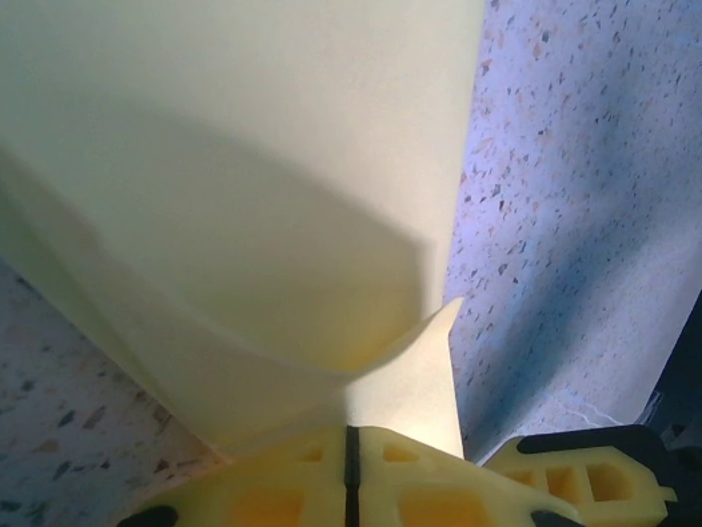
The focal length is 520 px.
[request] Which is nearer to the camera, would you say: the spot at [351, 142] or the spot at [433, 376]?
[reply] the spot at [351, 142]
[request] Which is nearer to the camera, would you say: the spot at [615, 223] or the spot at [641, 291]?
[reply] the spot at [615, 223]
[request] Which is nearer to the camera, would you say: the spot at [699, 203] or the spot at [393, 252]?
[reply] the spot at [393, 252]
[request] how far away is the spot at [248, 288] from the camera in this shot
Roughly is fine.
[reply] 7 centimeters
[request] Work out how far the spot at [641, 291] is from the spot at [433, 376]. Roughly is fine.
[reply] 22 centimeters
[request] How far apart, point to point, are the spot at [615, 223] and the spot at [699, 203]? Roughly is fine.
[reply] 17 centimeters
